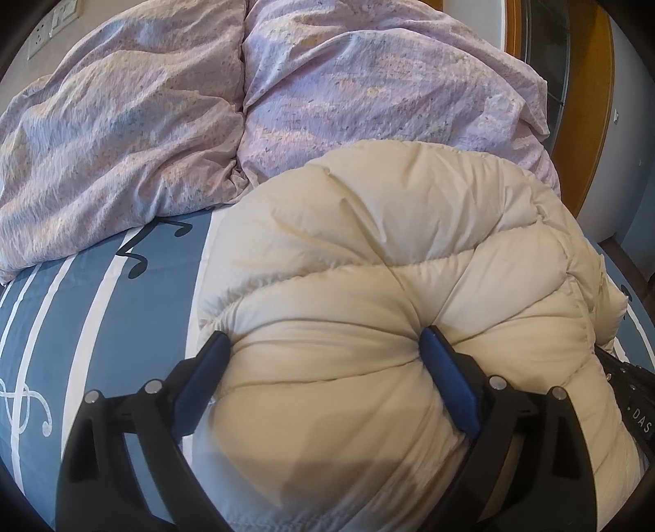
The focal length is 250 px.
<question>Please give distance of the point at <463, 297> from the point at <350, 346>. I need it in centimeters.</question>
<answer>Approx. 5.5 centimetres.</answer>
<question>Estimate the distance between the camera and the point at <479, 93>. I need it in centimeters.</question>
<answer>Approx. 21.6 centimetres.</answer>
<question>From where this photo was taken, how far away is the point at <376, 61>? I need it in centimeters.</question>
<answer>Approx. 20.3 centimetres.</answer>
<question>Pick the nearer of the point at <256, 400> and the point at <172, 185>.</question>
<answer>The point at <256, 400>.</answer>
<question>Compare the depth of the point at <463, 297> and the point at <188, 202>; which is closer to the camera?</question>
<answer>The point at <463, 297>.</answer>
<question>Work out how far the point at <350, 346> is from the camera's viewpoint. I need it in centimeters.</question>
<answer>Approx. 8.3 centimetres.</answer>
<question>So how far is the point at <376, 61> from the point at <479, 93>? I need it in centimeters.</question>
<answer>Approx. 13.9 centimetres.</answer>
